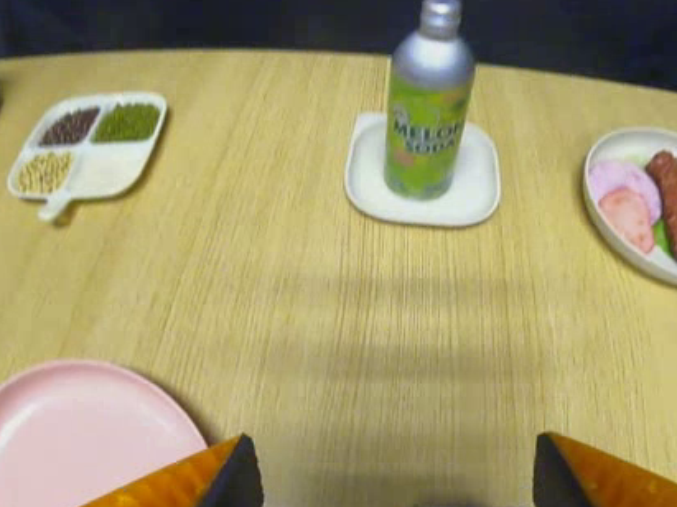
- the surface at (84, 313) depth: 404 mm
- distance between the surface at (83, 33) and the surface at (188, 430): 742 mm
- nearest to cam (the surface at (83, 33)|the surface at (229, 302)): The surface at (229, 302)
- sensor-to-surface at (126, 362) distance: 377 mm
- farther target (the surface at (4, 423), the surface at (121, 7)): The surface at (121, 7)
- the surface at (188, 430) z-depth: 326 mm
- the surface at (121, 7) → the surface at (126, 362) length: 614 mm
